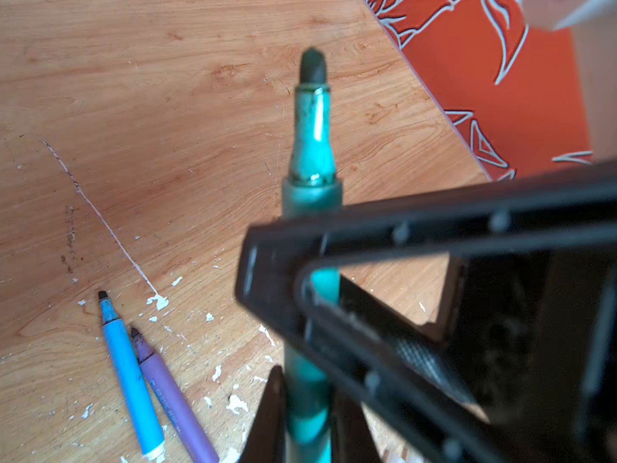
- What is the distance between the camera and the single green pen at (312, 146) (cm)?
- 6.2 centimeters
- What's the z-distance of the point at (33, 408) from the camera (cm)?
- 20.7 centimeters
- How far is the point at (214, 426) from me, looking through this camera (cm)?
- 24.7 centimeters
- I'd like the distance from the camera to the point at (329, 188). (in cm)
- 6.4 centimeters
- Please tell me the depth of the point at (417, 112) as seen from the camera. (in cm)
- 50.3 centimeters
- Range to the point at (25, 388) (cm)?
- 20.8 centimeters
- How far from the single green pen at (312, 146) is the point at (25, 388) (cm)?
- 27.7 centimeters
